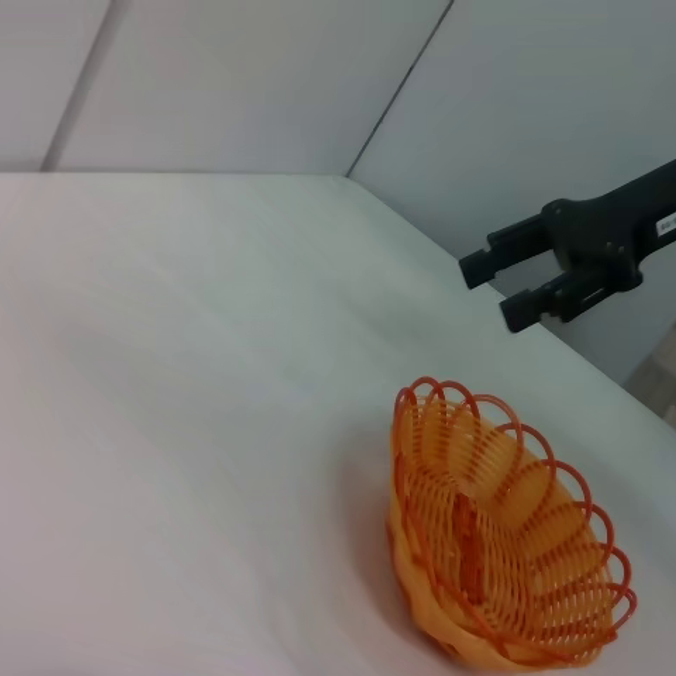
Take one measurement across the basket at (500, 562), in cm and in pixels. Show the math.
Real size ≈ 13.6 cm
Edges: (392, 442), (601, 651)
Apparent size = sqrt((601 - 392)^2 + (651 - 442)^2) = 296 px
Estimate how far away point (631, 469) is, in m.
0.685
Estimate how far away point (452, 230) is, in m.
0.914
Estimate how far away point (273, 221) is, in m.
0.692
